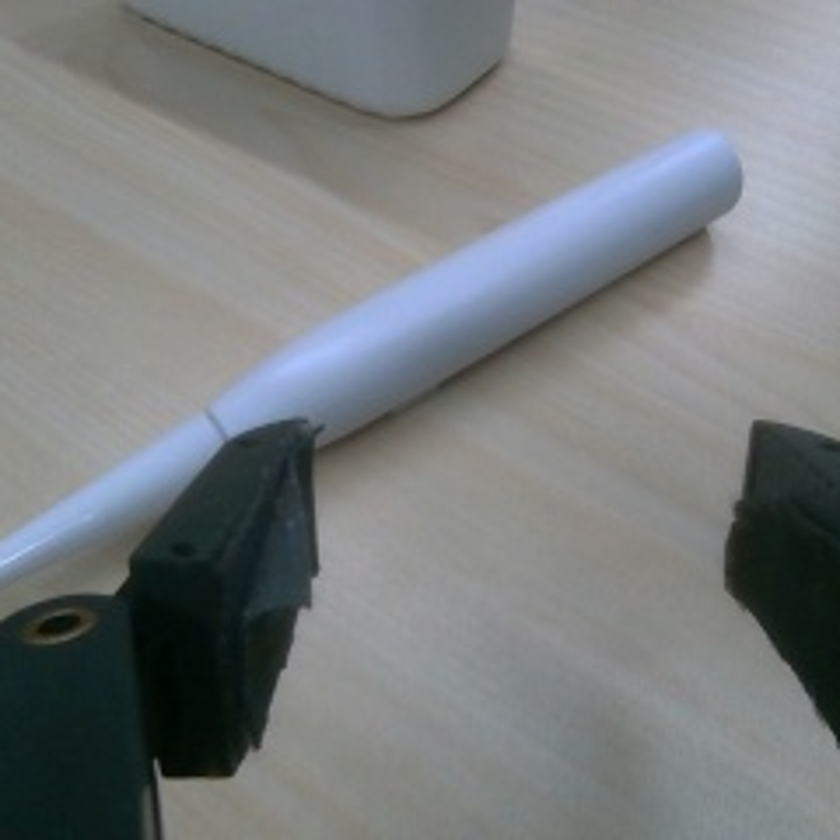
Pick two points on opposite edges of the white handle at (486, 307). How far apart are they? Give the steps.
True size ≈ 2.4 cm
Opposite edges: (455, 253), (506, 341)
Size in the image = √((506 − 455)² + (341 − 253)²) = 102 px
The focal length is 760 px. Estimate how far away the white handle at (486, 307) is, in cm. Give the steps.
Depth = focal length × true size / size in the image = 760 × 2.4 / 102 = 17.9 cm
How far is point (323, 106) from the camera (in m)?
0.243
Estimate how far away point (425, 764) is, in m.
0.132
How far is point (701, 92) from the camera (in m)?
0.255
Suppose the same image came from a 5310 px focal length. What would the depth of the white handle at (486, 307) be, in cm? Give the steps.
Depth = focal length × true size / size in the image = 5310 × 2.4 / 102 = 124.9 cm
